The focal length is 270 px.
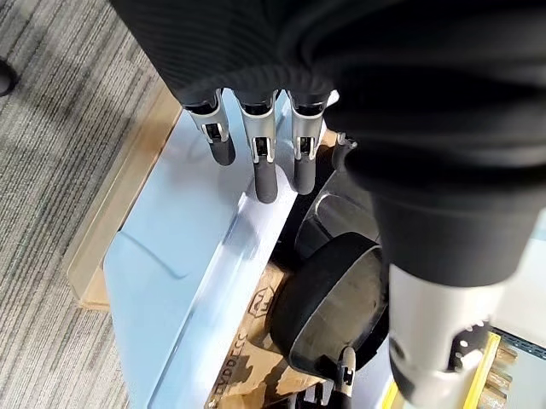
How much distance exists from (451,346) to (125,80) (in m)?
0.635

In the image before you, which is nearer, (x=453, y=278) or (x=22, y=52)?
(x=453, y=278)

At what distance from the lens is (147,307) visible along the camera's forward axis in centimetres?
22.4

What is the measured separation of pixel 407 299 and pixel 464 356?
2.3 cm

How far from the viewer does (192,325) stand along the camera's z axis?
0.145 meters

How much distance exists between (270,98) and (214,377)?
0.145 meters

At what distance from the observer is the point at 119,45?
1.633ft

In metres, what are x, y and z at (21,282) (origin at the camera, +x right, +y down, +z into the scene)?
(-0.462, 0.113, 0.479)

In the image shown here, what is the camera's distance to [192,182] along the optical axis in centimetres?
26.9

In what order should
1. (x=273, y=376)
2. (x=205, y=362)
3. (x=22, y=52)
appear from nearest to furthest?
1. (x=205, y=362)
2. (x=273, y=376)
3. (x=22, y=52)

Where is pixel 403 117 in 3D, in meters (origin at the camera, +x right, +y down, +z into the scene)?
(0.023, -0.019, 0.049)

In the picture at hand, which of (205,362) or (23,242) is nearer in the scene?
(205,362)

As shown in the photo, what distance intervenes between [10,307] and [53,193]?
0.217 metres

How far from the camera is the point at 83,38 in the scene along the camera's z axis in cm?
46.5

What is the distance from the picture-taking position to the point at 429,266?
63 mm

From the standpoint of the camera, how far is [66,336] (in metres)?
0.542

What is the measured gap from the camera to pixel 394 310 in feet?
0.270

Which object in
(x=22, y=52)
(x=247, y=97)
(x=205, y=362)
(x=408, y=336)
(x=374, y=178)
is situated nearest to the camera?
(x=374, y=178)

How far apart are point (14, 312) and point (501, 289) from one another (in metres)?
0.692

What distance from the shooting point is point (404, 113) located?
1.92 inches

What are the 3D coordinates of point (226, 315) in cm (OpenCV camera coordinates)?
(-2.9, 5.2, 14.5)

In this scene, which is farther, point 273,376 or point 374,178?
point 273,376

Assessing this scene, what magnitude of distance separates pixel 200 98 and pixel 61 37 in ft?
1.804
